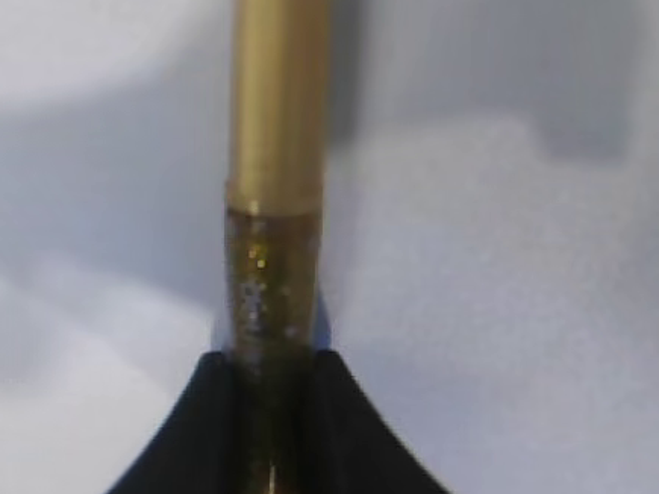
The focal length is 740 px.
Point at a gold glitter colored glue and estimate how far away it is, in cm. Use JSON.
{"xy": [281, 49], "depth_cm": 9.3}
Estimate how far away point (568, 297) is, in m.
0.113
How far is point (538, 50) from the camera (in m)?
0.101
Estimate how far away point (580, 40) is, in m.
0.100
